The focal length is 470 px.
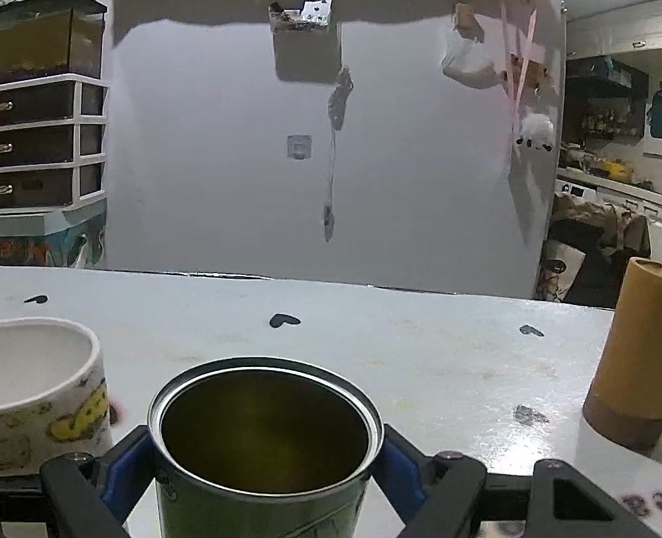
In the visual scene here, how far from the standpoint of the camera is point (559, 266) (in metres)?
1.219

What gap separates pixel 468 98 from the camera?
1.043 m

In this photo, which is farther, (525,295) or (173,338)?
(525,295)

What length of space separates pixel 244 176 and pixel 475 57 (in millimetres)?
629

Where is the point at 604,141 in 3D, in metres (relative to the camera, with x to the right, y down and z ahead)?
(1.996, -0.963, 2.900)

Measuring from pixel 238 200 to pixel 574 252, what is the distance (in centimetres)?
91.8

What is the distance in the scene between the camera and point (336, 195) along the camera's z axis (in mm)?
1100

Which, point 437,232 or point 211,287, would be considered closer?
point 211,287

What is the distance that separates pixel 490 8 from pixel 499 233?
569mm

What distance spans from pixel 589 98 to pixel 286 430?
12.270ft

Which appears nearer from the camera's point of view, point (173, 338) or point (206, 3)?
point (173, 338)

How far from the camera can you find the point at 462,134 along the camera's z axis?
106.9 centimetres

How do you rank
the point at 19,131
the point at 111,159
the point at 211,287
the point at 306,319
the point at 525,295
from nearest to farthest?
the point at 306,319, the point at 211,287, the point at 19,131, the point at 111,159, the point at 525,295

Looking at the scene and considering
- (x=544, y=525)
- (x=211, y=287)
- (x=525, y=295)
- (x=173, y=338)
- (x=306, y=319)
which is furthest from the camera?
(x=525, y=295)

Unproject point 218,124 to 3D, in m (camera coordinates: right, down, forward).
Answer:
(-0.250, -0.341, 1.034)

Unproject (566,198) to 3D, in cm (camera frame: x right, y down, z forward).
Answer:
(66.4, -21.2, 119.0)

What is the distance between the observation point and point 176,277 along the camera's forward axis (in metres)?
0.496

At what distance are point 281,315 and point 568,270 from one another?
41.80 inches

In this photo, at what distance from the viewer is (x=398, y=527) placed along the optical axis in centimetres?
19.6

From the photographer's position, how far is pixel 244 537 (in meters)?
0.104

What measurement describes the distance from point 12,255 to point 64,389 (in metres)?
0.870

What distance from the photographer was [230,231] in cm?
110.6

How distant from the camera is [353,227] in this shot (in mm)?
1121
